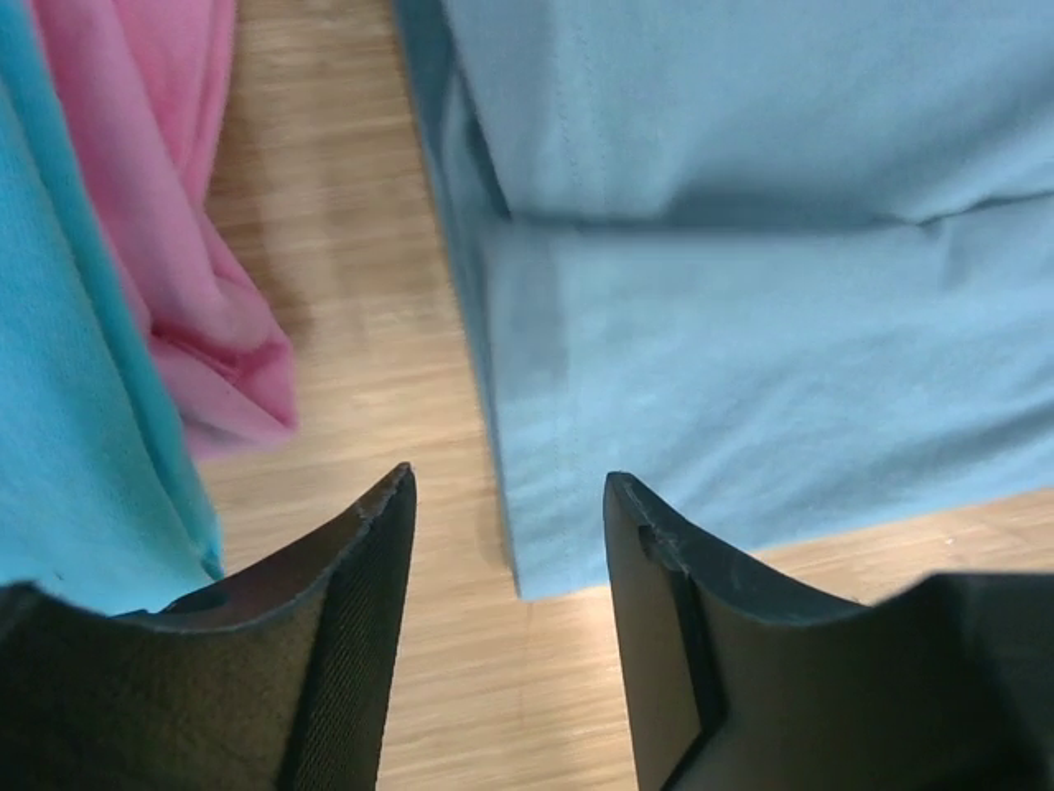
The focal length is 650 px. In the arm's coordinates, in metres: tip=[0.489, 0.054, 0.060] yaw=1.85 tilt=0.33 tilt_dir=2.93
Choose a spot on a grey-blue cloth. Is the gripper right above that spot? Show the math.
Grey-blue cloth: at (748, 226)
Where the gripper would land: (490, 380)
Offset right in the image ≈ 0.069 m
Offset up in the image ≈ 0.043 m
Image right, in the arm's axes = (cos(yaw), sin(yaw)) = (cos(1.85), sin(1.85)) = (-0.276, 0.961)
Image up, in the arm's axes = (-sin(yaw), cos(yaw)) = (-0.961, -0.276)
Move = offset right × image right + offset up × image up = 0.069 × (-0.276, 0.961) + 0.043 × (-0.961, -0.276) = (-0.060, 0.054) m
Target = tip + move = (0.489, 0.054) + (-0.060, 0.054) = (0.429, 0.108) m
Distance to move = √((-0.060)² + 0.054²) = 0.081 m
Lined up (within 0.02 m)? 0.081 ≥ 0.02, so no
